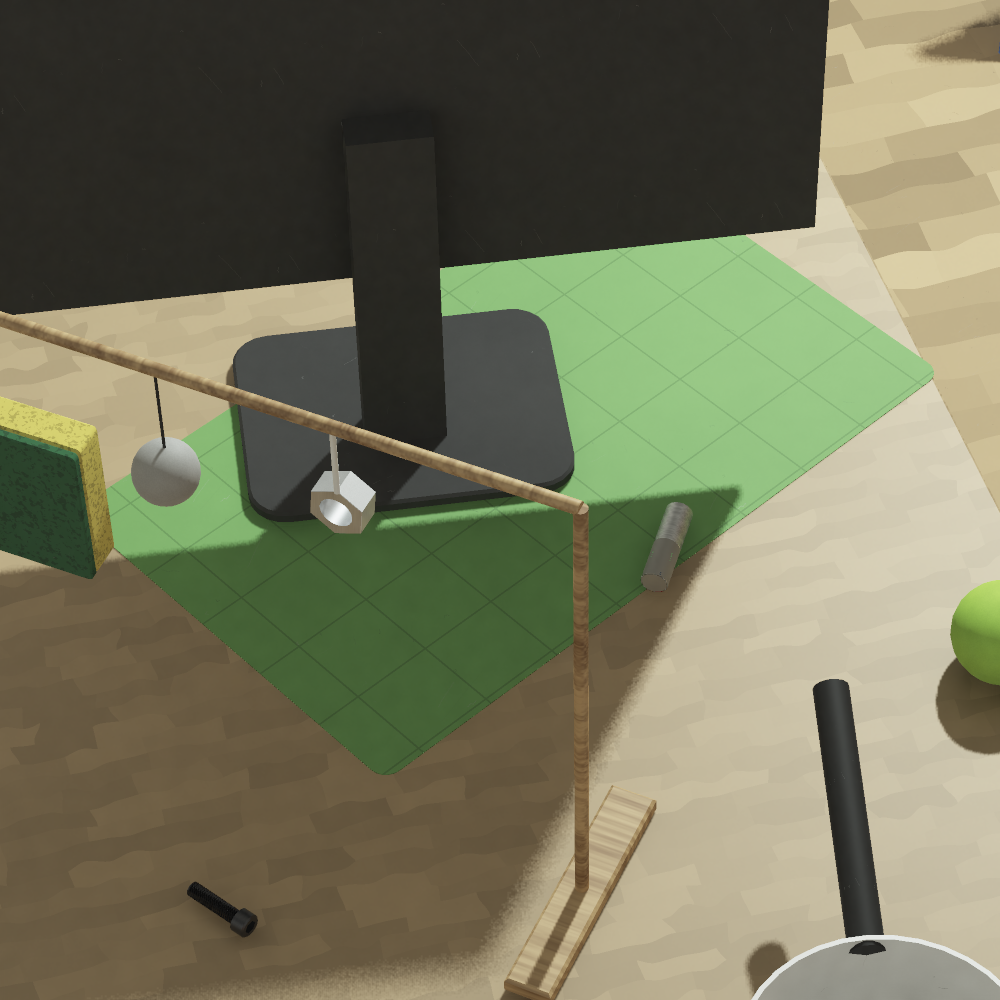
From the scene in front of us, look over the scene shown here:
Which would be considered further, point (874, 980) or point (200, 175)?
point (200, 175)

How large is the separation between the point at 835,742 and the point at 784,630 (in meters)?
0.22

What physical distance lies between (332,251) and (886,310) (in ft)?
1.39

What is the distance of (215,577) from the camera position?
7.694 feet

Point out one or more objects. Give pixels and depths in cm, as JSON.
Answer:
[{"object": "ball", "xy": [165, 472], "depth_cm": 202.3}, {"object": "monitor", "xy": [391, 189], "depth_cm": 224.1}]

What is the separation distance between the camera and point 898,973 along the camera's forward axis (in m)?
2.05

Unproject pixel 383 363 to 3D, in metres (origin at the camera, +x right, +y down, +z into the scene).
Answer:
(-0.077, -0.090, 2.354)

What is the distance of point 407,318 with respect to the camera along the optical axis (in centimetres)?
232.6

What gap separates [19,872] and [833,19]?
191.2cm

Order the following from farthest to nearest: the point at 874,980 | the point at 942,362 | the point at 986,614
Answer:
the point at 942,362 → the point at 986,614 → the point at 874,980

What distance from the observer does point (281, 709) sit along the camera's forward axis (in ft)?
7.45

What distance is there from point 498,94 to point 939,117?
1564 millimetres

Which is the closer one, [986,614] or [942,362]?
[986,614]

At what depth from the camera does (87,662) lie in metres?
2.30

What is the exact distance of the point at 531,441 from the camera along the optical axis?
2408 millimetres

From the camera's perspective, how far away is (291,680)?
7.498 ft

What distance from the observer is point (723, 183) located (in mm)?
2313

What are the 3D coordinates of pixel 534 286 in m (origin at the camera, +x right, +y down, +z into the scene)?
(0.024, -0.150, 2.522)
